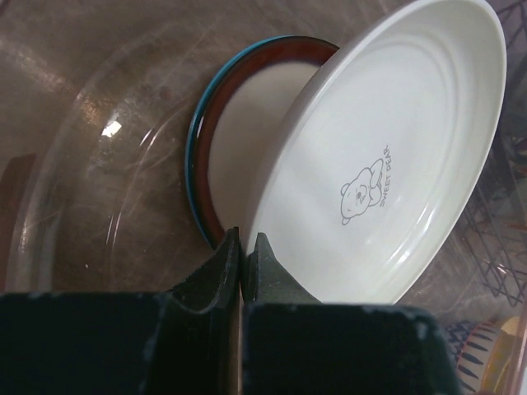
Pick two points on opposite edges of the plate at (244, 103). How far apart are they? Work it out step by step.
Real size ≈ 14.6 cm
Edges: (193, 214), (289, 36)
Size in pixels = √((289 − 193)² + (214 − 36)²) = 202 px
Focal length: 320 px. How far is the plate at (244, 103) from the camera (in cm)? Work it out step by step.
Depth = focal length × real size ÷ size in pixels = 320 × 14.6 ÷ 202 = 23.1 cm
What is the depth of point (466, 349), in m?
0.402
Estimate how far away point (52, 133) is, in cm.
19.6
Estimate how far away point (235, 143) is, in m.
0.232
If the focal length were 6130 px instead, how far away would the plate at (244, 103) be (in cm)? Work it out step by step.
Depth = focal length × real size ÷ size in pixels = 6130 × 14.6 ÷ 202 = 443.1 cm
